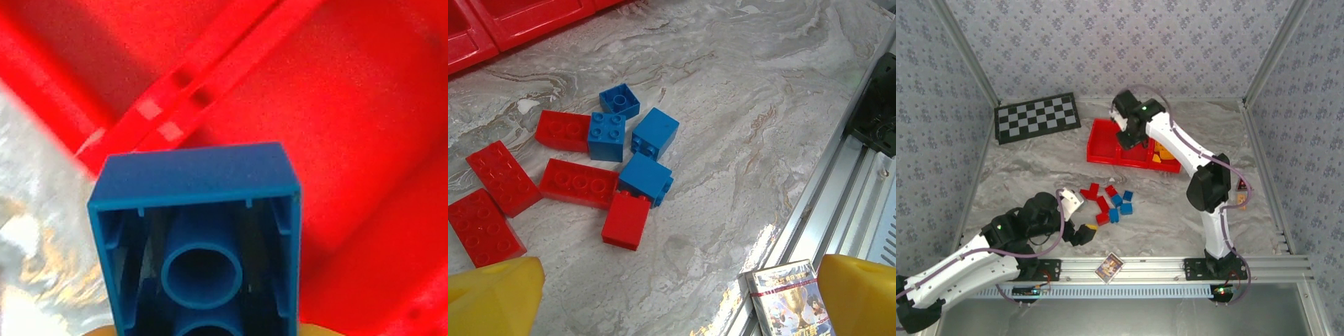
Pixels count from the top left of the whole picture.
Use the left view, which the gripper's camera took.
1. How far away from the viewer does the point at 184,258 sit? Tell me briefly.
Around 91mm.
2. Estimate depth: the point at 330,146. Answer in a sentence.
It's roughly 249mm from the lens.
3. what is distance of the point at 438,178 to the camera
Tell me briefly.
Somewhere near 229mm.
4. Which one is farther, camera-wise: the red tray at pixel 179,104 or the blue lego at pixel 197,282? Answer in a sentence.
My answer is the red tray.
